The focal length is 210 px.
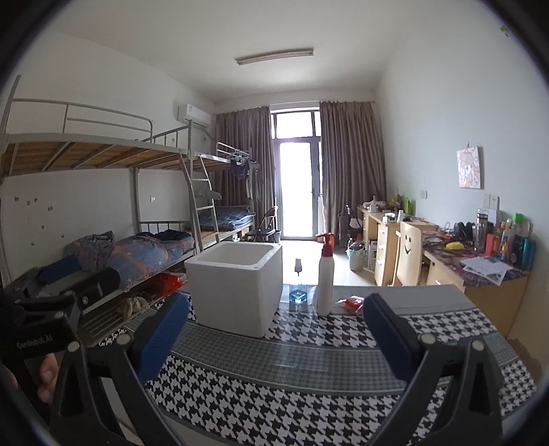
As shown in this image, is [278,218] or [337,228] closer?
[337,228]

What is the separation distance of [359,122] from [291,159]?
1536mm

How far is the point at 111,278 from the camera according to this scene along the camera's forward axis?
11.4 centimetres

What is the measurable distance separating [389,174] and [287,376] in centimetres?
361.9

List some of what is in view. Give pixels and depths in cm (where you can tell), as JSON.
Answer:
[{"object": "white pump bottle", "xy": [325, 280], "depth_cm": 45.5}, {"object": "small blue glass bottle", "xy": [298, 292]}, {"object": "houndstooth table", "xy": [292, 395], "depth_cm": 25.2}, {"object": "small red soft packet", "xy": [350, 304], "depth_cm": 47.9}, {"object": "white foam box", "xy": [237, 286], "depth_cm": 38.1}]

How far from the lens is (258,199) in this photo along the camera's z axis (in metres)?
3.97

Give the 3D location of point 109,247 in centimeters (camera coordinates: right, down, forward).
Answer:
(-145.6, 12.0, 143.7)

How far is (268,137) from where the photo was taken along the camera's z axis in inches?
147.81

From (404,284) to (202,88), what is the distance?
429.1 centimetres

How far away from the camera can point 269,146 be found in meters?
3.78

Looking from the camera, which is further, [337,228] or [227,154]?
[337,228]

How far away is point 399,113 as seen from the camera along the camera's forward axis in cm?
221.3

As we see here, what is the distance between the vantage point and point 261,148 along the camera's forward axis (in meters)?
3.82

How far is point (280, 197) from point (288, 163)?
0.70 metres

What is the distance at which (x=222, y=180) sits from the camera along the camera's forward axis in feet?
13.65

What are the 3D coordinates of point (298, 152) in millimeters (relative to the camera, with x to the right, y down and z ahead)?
(464, -1573, 3876)

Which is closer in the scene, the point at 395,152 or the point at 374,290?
the point at 374,290

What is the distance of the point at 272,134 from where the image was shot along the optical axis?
151.91 inches
